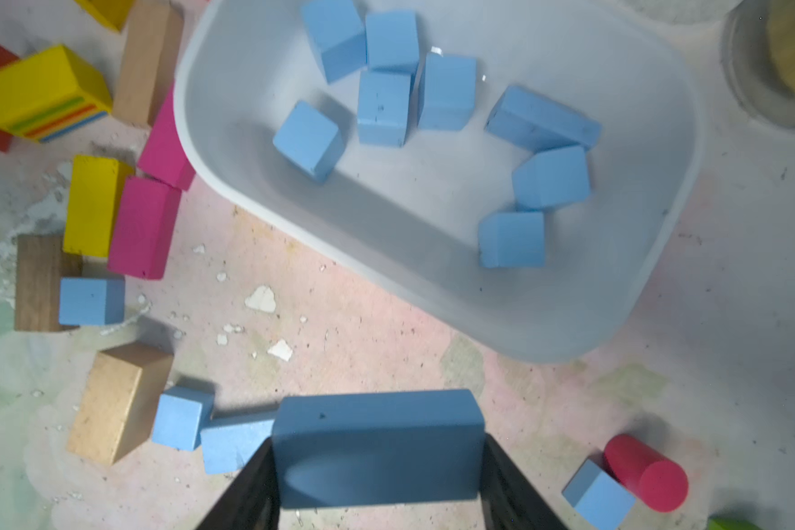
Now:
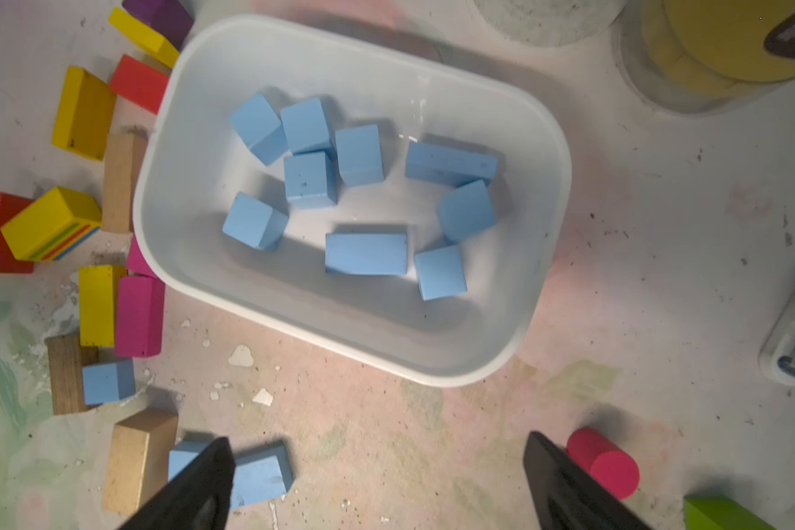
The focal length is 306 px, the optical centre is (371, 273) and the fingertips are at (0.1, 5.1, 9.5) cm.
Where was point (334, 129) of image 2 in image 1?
[425, 51]
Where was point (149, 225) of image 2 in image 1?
[192, 110]
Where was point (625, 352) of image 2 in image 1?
[677, 362]
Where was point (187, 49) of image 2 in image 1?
out of view
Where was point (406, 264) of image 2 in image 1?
[470, 228]
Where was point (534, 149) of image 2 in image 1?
[652, 120]
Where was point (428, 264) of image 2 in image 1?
[506, 227]
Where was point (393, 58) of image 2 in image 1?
out of view
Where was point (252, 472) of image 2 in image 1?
[257, 432]
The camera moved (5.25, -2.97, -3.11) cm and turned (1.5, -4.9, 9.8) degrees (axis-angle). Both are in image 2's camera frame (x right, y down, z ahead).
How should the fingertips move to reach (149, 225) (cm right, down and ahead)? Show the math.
Same point in image 1: (192, 110)
Lens distortion: small
Corrected for the turn = (192, 110) rotated by (-1.5, 4.9, -9.8) degrees = (205, 156)
Shift in y = 156 − 225 = -69 px
Pixels from centre = 156 − 273 = -117 px
Depth = (focal length × move down − pixels from centre × move ahead) ÷ shift = (306 × (-2.97) − (-117) × (-3.11)) ÷ (-69) = (-908.82 − 363.87) ÷ (-69) = -1272.69 ÷ (-69) = 18.4 cm
Right of the camera ≈ -13.5 cm
Down from the camera ≈ -2.7 cm
From the fingertips = (right, down, depth) − fingertips = (-13.5, -2.7, 18.4) − (0.1, 5.1, 9.5) = (-13.6, -7.8, 8.9) cm
Would closing now pinch that exact spot? no
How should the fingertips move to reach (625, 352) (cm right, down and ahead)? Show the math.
Same point in image 1: (677, 362)
Lens distortion: small
Corrected for the turn = (677, 362) rotated by (-1.5, 4.9, -9.8) degrees = (750, 318)
Shift in x = 750 − 625 = 125 px
Pixels from centre = 750 − 371 = 379 px
Depth = (focal length × move right − pixels from centre × move ahead) ÷ shift = (306 × 5.25 − 379 × (-3.11)) ÷ 125 = (1606.5 − (-1178.69)) ÷ 125 = 2785.19 ÷ 125 = 22.3 cm
Right of the camera ≈ 18.5 cm
Down from the camera ≈ 5.4 cm
From the fingertips = (right, down, depth) − fingertips = (18.5, 5.4, 22.3) − (0.1, 5.1, 9.5) = (18.4, 0.3, 12.8) cm
Would closing now pinch that exact spot? no
